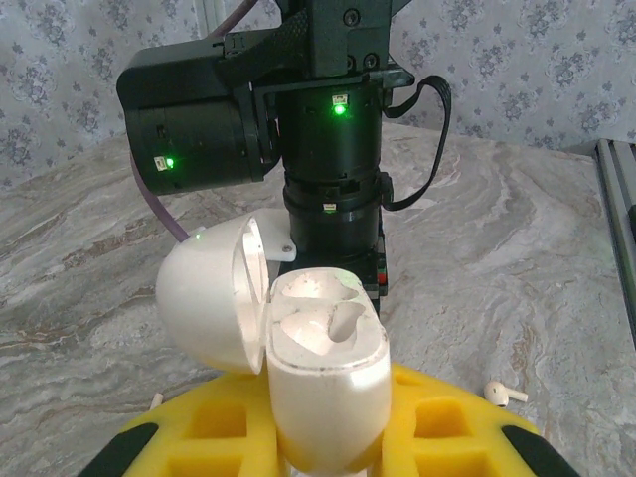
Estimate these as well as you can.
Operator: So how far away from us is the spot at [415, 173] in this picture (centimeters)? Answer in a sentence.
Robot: From where the picture was taken, the spot at [415, 173] is about 53.1 centimeters away.
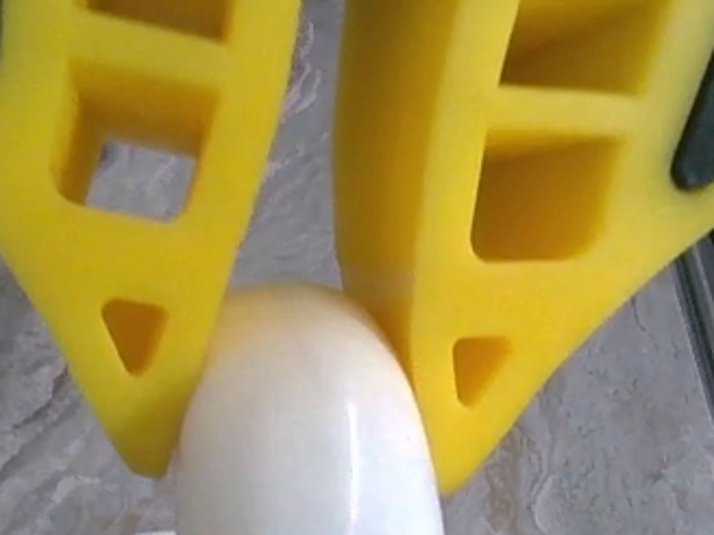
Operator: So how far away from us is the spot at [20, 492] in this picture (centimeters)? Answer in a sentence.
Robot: From where the picture was taken, the spot at [20, 492] is about 32.2 centimeters away.
